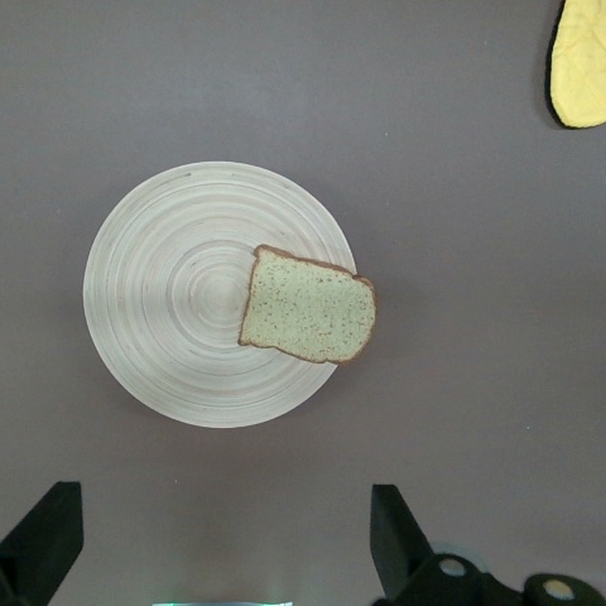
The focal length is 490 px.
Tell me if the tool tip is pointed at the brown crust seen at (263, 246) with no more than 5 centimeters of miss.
no
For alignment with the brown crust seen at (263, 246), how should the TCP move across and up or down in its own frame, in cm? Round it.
right: 1 centimeter; up: 10 centimeters
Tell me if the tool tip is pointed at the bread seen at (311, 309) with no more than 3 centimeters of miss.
no
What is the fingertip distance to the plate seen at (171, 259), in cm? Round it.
41 centimeters
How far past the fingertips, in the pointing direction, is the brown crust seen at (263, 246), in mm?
379 millimeters
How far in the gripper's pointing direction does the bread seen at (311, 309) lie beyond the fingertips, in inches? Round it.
15 inches
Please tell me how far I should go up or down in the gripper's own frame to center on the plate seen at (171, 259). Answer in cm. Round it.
up: 8 centimeters
